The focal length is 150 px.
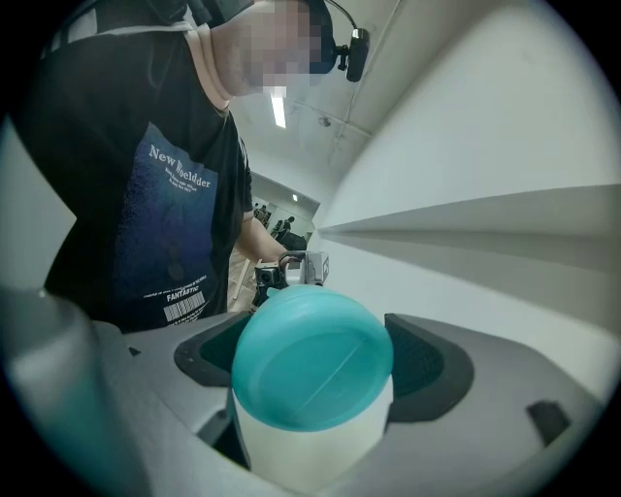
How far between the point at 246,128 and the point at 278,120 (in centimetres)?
118.5

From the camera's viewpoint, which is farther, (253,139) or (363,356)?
(253,139)

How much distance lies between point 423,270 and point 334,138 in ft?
10.134

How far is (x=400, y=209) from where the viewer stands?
477 millimetres

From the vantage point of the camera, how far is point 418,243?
1.737 ft

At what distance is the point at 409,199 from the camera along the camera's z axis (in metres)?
0.438

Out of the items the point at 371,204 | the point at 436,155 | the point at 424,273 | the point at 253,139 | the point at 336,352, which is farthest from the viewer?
the point at 253,139

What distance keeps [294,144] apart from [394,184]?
3.609 metres

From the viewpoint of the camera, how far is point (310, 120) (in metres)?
2.400

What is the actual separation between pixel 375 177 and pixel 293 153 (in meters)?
3.210

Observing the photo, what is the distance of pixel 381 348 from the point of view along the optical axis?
0.060 meters

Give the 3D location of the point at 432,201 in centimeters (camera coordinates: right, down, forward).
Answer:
(32.5, -12.0, 33.4)

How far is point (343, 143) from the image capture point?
252.7 centimetres

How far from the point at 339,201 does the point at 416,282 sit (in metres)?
1.476

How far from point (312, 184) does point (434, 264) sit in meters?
3.355

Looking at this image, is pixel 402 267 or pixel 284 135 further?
pixel 284 135

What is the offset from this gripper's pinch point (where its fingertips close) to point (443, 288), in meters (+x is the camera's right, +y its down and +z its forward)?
(0.403, 0.082, 0.247)

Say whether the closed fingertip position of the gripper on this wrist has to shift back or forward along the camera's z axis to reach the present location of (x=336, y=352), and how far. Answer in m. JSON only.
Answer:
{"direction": "back", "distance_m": 0.047}

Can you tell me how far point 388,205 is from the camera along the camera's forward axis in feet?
1.850

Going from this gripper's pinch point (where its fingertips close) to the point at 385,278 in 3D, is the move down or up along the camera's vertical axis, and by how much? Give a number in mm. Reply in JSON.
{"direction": "down", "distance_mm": 108}

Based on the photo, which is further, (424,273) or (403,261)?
(403,261)

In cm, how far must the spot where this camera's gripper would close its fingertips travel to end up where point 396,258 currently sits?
65.8

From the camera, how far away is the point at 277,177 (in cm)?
333.6

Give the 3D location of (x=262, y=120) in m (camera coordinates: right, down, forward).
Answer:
(-1.299, -3.076, 2.880)

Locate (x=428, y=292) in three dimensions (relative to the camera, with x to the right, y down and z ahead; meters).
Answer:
(0.378, 0.160, 0.405)

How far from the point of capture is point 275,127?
3113mm

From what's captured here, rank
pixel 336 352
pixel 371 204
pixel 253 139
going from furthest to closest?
pixel 253 139
pixel 371 204
pixel 336 352
